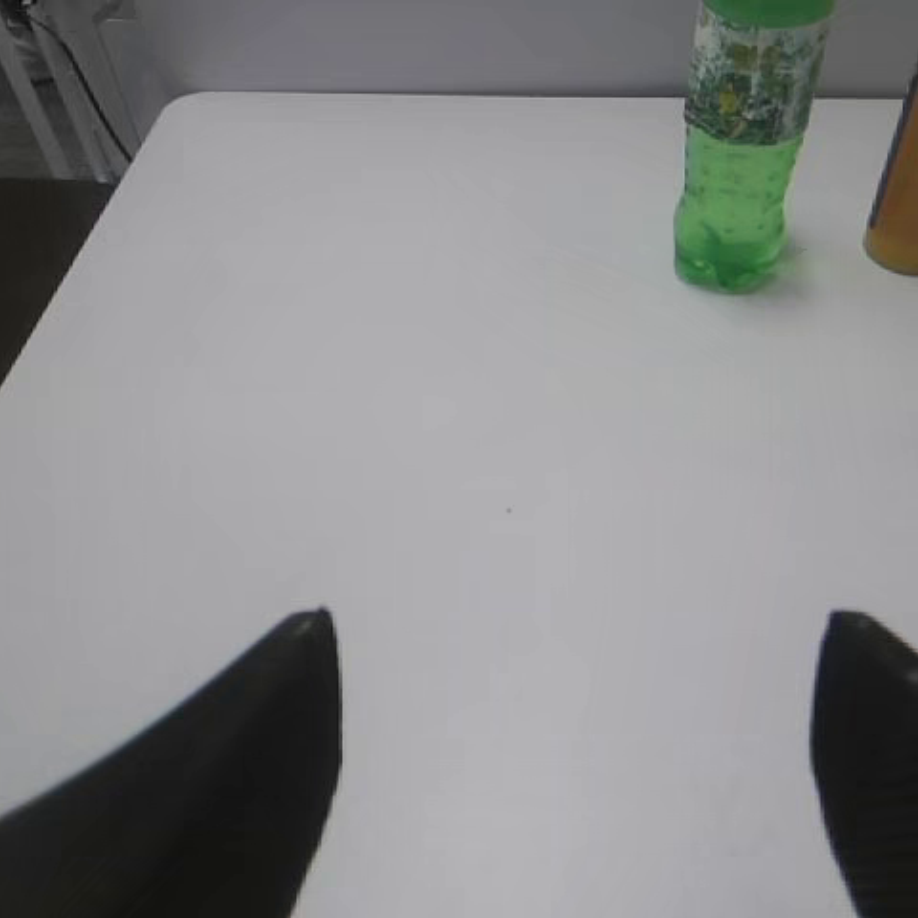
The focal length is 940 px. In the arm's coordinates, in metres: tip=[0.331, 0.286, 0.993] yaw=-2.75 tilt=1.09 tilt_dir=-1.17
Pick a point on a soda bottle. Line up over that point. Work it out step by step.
Soda bottle: at (756, 58)
Spot straight below the gripper: below the picture
Error right in the picture ~ 0.077 m
Error up in the picture ~ 0.317 m
Picture right, in the arm's axes = (cos(yaw), sin(yaw)) = (cos(-2.75), sin(-2.75)) = (-0.924, -0.382)
Picture up, in the arm's axes = (-sin(yaw), cos(yaw)) = (0.382, -0.924)
Move = error right * picture right + error up * picture up = 0.077 * (-0.924, -0.382) + 0.317 * (0.382, -0.924) = (0.050, -0.322) m
New position = tip + move = (0.331, 0.286) + (0.050, -0.322) = (0.381, -0.036) m
Length of the move = sqrt(0.050**2 + (-0.322)**2) = 0.326 m
Lined up already (within 0.02 m)? 0.326 >= 0.02, so no
